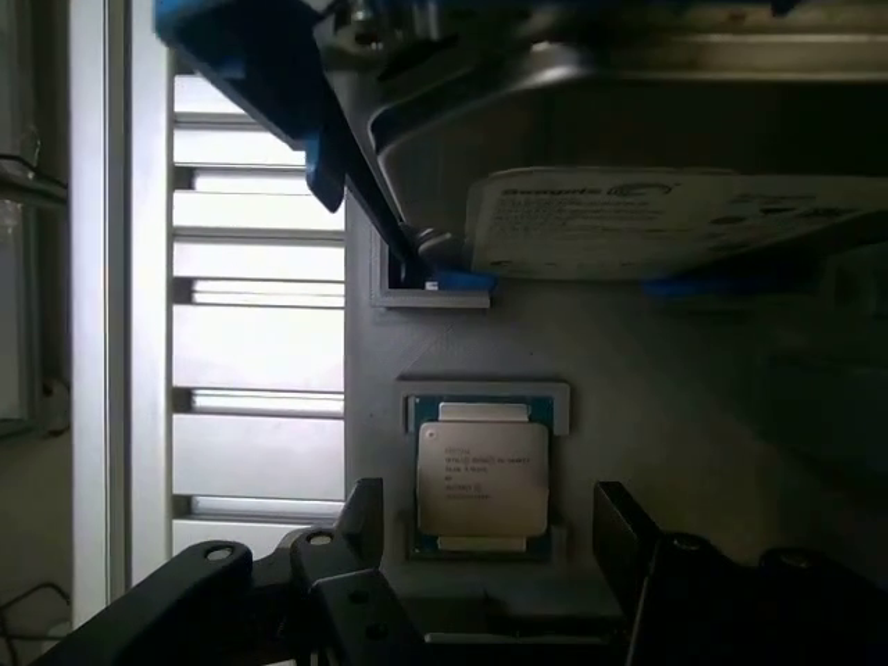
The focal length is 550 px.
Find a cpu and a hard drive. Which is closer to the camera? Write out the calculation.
Cpu: pixel (482, 479), depth ≈ 17.4 cm
Hard drive: pixel (668, 208), depth ≈ 8.0 cm
Compare the depths: 8.0 < 17.4
Closer to the camera: hard drive
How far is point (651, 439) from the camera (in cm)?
18.5
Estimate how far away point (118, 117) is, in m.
0.20
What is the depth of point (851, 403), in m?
0.14
